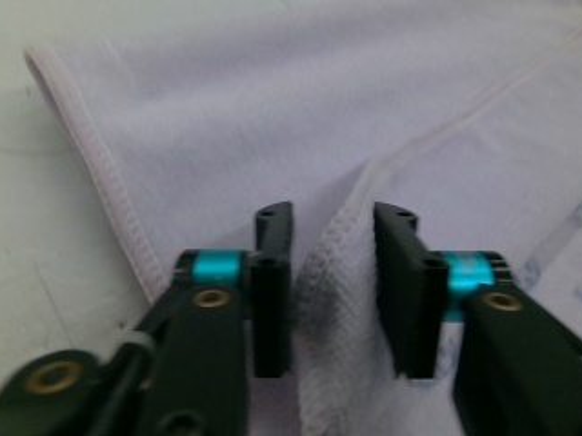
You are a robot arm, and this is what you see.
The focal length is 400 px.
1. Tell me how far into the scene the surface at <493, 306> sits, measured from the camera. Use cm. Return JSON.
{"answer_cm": 6.8}
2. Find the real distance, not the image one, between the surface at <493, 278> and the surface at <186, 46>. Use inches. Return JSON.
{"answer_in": 4.6}
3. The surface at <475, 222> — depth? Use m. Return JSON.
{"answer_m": 0.149}
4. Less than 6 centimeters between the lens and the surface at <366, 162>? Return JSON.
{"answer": false}
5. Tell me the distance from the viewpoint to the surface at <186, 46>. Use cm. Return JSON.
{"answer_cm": 13.4}
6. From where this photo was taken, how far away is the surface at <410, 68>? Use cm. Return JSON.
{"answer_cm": 18.3}
